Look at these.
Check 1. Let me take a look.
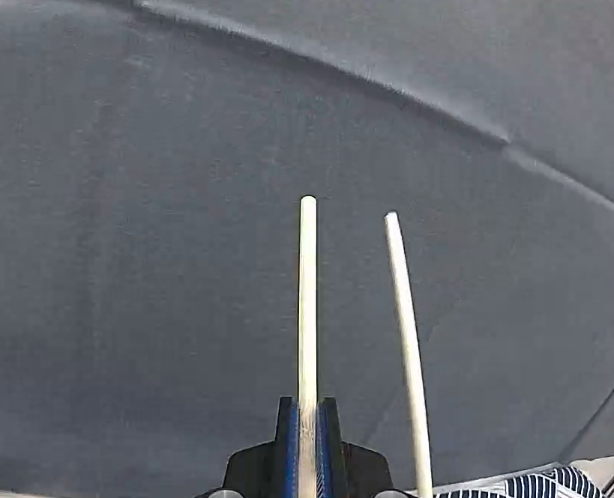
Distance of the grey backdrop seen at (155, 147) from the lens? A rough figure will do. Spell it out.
Nineteen centimetres
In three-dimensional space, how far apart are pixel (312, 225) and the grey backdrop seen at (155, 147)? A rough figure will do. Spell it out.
Nine centimetres
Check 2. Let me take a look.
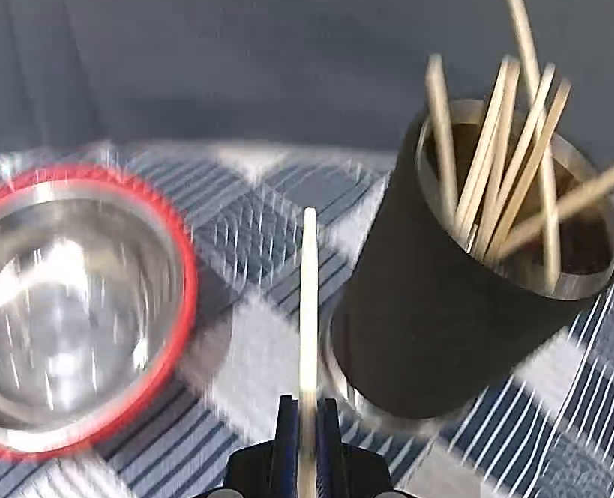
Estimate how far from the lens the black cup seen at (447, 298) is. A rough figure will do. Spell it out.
Seventeen centimetres
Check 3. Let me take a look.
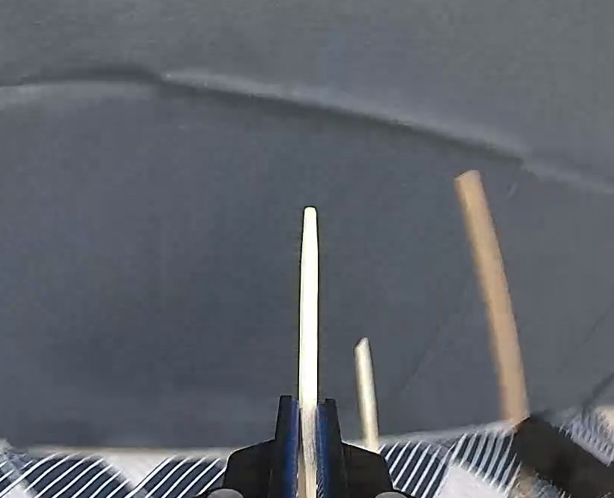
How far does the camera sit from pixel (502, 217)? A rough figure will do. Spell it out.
Twenty-eight centimetres
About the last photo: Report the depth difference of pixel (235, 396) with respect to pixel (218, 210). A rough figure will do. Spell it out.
Ten centimetres
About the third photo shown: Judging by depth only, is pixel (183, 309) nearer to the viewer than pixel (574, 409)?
Yes
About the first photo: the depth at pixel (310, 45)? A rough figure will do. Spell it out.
Nineteen centimetres
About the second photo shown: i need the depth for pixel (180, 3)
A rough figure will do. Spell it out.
Twenty-seven centimetres
